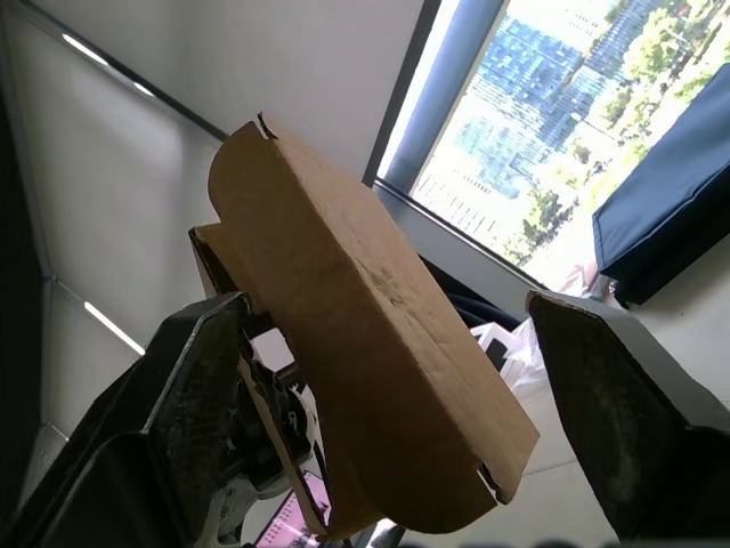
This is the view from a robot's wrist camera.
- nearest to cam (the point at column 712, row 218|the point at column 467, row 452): The point at column 467, row 452
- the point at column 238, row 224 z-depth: 10.8 cm
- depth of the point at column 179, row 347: 7.2 cm
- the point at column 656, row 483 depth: 6.4 cm
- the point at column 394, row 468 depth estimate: 8.5 cm
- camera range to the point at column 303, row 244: 9.9 cm
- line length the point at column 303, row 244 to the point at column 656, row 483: 7.6 cm
